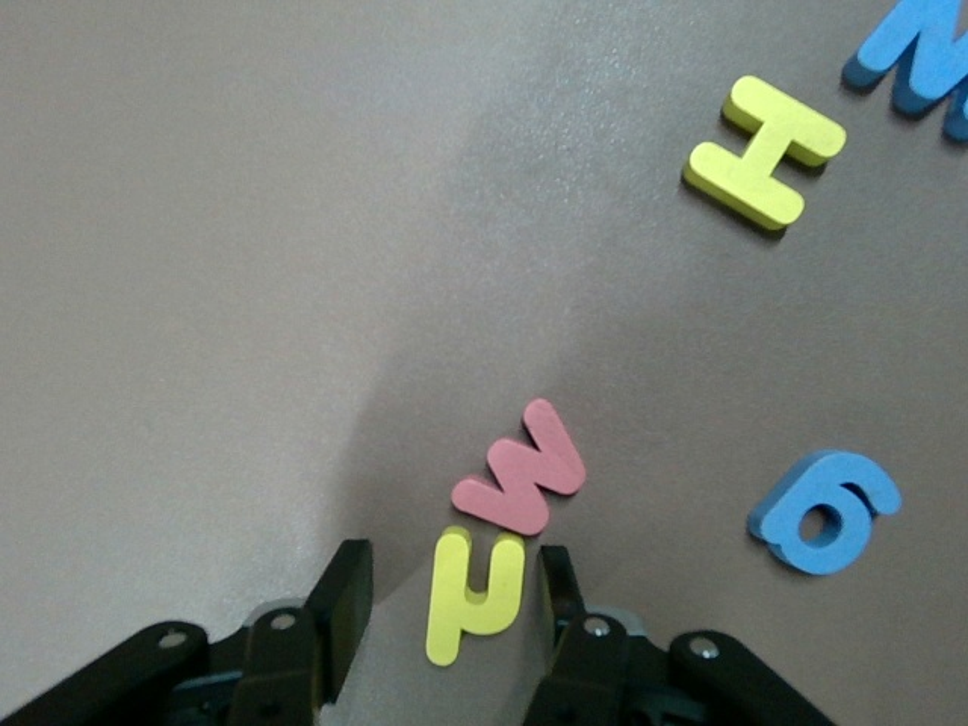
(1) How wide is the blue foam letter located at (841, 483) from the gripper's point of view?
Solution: 3.4 centimeters.
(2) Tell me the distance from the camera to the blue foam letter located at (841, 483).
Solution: 14.7 centimeters.
